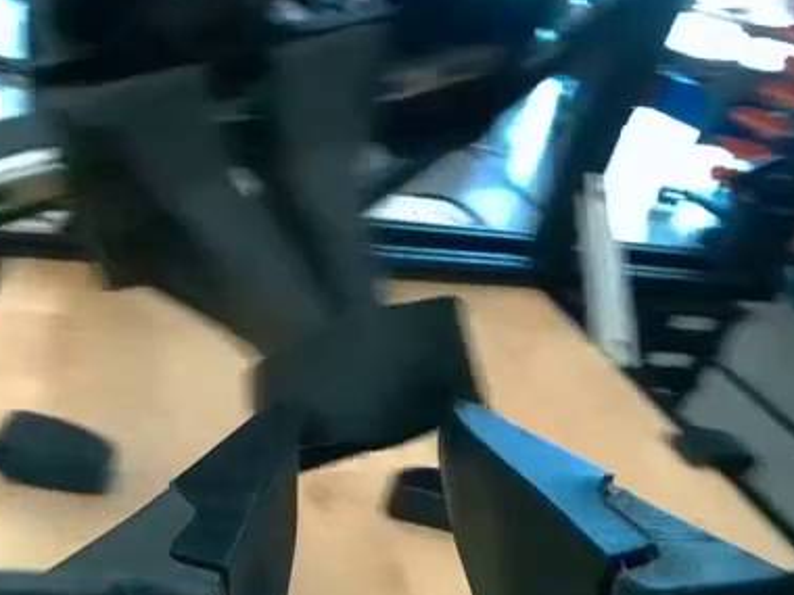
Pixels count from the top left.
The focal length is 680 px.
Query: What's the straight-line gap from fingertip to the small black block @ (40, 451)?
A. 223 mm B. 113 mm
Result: A.
